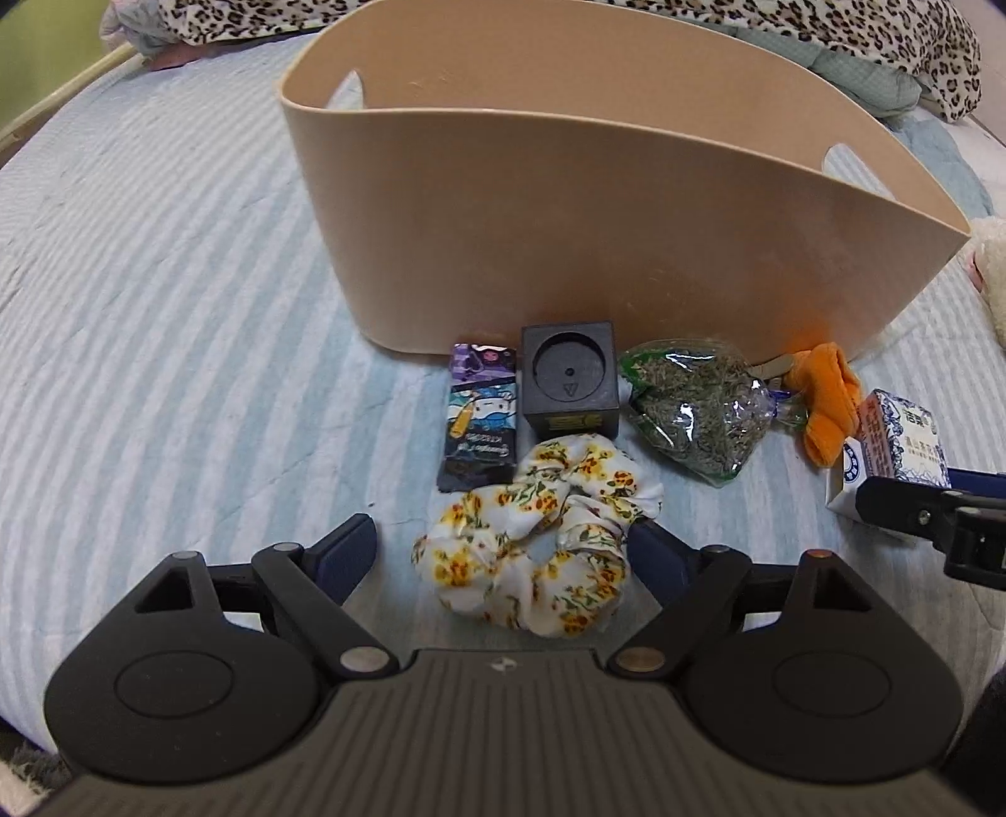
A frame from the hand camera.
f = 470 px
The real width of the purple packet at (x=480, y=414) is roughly 2 centimetres.
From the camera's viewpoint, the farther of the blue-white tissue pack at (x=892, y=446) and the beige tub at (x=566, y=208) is the blue-white tissue pack.
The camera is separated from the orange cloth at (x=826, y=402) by 16 centimetres.
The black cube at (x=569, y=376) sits 15 centimetres from the camera.
